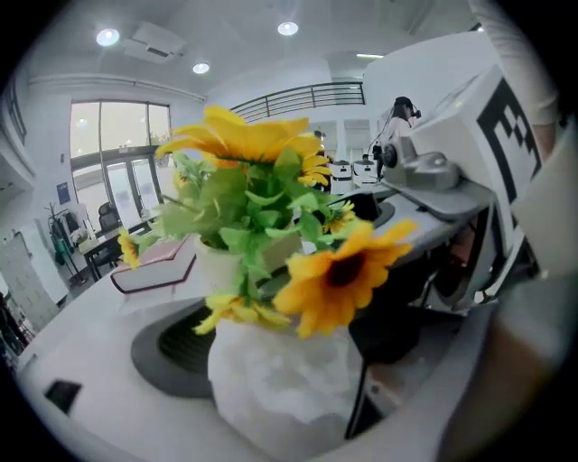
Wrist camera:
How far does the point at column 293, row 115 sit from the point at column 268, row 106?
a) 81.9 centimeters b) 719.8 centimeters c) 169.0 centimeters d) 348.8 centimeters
a
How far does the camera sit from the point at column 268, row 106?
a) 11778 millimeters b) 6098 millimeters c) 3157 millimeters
c
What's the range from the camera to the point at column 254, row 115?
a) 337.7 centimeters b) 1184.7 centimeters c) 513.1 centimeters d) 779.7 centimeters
a
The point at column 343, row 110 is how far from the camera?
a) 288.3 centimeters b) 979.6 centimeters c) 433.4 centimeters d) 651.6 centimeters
a
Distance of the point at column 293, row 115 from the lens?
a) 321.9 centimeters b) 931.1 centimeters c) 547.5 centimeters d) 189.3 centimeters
a
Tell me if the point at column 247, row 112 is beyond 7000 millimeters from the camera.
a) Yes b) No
b
